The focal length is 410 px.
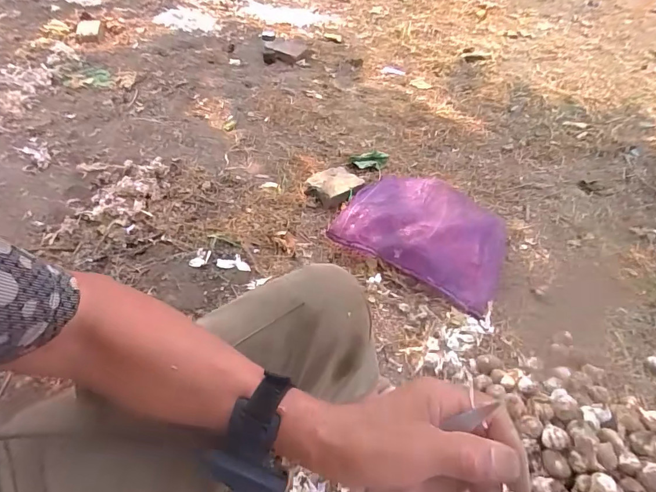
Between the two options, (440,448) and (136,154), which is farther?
(136,154)

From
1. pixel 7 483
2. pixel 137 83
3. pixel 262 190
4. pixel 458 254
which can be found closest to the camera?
pixel 7 483

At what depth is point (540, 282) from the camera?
1.14m

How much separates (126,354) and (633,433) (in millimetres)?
949

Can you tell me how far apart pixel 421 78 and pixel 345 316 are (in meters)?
1.93

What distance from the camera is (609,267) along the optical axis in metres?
1.23

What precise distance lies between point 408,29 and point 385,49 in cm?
44.2

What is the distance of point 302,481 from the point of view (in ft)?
2.46

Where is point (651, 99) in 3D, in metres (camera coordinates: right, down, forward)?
(1.686, -0.771, 2.141)

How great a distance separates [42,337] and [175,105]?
1586 mm

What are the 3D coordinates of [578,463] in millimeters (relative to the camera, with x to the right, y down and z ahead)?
(445, 384, 772)

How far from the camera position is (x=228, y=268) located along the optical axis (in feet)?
3.61

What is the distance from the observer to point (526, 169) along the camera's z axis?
1551 millimetres

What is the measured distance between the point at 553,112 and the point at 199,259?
171.7 cm

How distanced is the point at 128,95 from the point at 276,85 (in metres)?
0.63

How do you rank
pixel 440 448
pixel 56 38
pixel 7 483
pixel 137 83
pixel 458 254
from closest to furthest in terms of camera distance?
pixel 440 448
pixel 7 483
pixel 458 254
pixel 137 83
pixel 56 38

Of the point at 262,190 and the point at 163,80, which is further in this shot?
the point at 163,80

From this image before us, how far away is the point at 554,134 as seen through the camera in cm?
173.4

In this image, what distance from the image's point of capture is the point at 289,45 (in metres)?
2.02

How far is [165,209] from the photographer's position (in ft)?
4.09

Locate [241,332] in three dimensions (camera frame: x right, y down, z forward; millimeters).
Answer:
(-83, 82, 398)

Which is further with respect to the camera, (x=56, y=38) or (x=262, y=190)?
(x=56, y=38)

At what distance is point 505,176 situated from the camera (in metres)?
1.49
